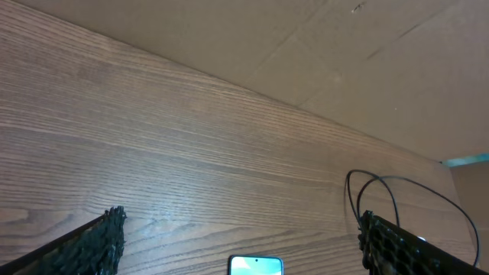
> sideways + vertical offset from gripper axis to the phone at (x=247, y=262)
right 0.003 m, then down 0.250 m
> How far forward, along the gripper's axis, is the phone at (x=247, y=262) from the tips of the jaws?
0.173 m
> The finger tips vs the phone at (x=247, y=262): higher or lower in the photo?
higher
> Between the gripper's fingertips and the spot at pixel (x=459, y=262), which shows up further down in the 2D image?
the spot at pixel (x=459, y=262)
